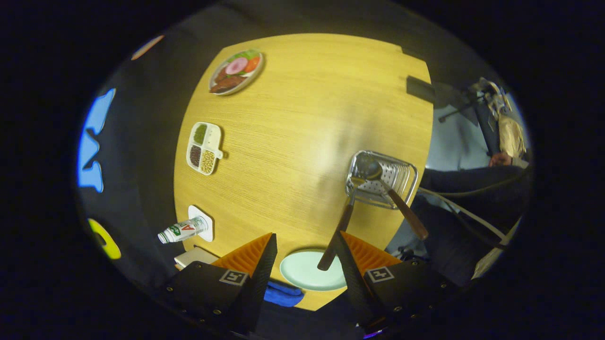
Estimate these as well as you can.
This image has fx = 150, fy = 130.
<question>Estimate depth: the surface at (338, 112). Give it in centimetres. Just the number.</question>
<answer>28.9</answer>
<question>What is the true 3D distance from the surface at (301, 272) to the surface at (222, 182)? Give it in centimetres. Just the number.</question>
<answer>35.0</answer>
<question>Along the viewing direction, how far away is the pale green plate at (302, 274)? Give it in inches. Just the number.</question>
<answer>12.4</answer>
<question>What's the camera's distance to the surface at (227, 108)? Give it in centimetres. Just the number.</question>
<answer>36.1</answer>
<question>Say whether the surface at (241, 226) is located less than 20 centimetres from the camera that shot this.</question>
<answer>nope</answer>
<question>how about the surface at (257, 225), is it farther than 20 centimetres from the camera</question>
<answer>yep</answer>
